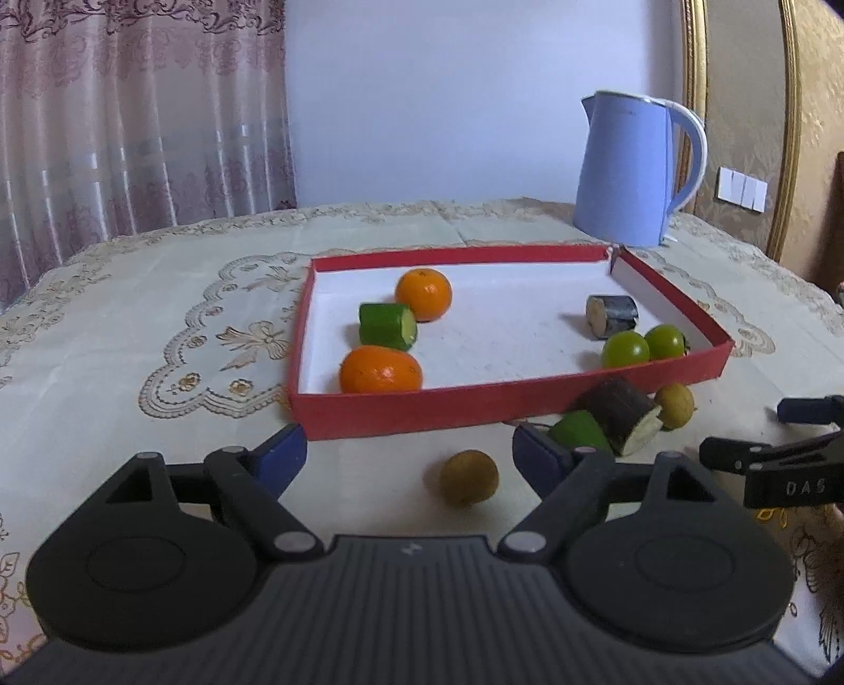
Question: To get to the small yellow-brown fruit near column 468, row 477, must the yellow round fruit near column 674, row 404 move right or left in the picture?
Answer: Left.

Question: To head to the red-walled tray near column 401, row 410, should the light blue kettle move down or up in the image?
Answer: Down.

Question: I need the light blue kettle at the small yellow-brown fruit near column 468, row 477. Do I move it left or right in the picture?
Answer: Left.

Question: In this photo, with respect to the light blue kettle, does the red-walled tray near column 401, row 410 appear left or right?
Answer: Left.

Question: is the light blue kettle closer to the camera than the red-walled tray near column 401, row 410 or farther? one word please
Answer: Farther.

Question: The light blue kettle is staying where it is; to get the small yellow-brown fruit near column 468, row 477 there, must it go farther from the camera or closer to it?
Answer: Farther.

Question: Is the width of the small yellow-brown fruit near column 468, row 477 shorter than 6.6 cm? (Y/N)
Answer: Y.

